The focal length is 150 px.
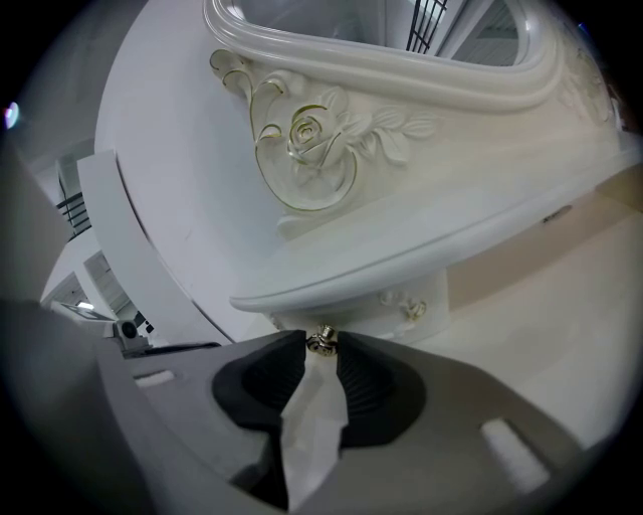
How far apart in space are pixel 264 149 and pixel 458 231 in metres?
0.213

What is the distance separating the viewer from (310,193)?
0.601 feet

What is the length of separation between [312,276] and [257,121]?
0.212m

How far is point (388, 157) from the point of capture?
0.448 feet

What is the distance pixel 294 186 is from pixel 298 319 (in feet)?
0.518

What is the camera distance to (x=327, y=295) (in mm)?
70

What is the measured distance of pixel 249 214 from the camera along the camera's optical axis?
10.80 inches

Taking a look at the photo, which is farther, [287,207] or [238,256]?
[238,256]

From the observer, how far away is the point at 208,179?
0.260 m

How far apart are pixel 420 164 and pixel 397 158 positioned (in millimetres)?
26

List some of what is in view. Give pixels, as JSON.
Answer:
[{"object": "small gold drawer knob", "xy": [324, 339]}]

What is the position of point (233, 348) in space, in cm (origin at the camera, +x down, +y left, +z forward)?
(4.6, 4.4, 6.3)

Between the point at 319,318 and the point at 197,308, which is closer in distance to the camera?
the point at 319,318

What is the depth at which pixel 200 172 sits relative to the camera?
25.6 centimetres

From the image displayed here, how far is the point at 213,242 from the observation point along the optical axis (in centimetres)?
35.5

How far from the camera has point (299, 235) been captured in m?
0.223

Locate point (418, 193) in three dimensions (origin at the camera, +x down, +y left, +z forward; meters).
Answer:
(-0.071, -0.107, 0.145)

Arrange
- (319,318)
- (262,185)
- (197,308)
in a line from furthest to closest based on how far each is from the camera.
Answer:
(197,308) > (262,185) > (319,318)
